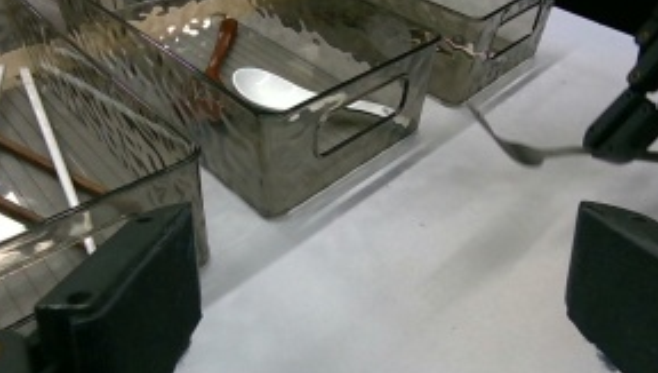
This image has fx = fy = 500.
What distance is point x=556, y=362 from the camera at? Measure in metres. 0.243 m
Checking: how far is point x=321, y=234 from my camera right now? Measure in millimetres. 297 mm
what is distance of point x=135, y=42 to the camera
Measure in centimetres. 31.9 cm
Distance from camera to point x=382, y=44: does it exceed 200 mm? yep
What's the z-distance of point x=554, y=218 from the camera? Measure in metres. 0.318 m
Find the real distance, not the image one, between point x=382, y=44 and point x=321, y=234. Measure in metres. 0.159 m
